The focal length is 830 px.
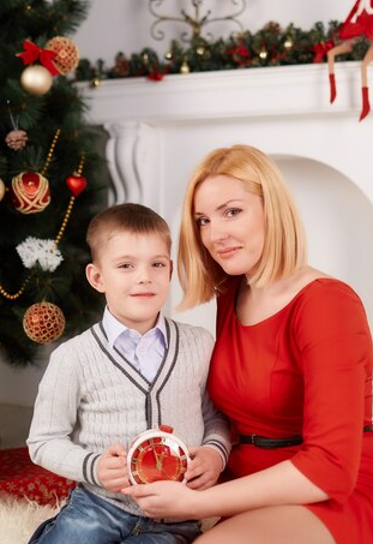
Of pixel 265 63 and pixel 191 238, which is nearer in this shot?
pixel 191 238

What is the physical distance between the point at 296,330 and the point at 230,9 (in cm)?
195

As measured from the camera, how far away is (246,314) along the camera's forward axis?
1619mm

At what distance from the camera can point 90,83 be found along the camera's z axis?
310 centimetres

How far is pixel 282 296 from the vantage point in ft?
5.08

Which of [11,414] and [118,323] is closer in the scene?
[118,323]

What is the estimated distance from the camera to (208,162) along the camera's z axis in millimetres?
1588

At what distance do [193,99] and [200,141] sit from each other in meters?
0.20

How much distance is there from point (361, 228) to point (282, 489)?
1836mm

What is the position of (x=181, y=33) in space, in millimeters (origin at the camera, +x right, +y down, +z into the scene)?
(-18, -919, 3167)

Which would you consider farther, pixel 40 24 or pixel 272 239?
pixel 40 24

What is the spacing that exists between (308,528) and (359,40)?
1.86 m

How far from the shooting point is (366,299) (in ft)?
9.95

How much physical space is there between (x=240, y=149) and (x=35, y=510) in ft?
3.47

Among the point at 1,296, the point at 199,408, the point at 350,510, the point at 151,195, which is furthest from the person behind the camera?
the point at 151,195

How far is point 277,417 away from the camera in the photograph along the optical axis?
1530 millimetres

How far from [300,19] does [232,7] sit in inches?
11.0

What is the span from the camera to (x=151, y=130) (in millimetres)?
3169

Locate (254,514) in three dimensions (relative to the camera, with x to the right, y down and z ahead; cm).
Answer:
(11, 39, 133)

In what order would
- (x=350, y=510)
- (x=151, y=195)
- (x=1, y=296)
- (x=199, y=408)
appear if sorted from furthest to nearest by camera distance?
(x=151, y=195)
(x=1, y=296)
(x=199, y=408)
(x=350, y=510)

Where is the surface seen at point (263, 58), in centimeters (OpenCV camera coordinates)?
(27, -74, 285)

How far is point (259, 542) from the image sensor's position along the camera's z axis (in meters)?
1.26

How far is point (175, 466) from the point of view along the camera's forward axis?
1.42 metres
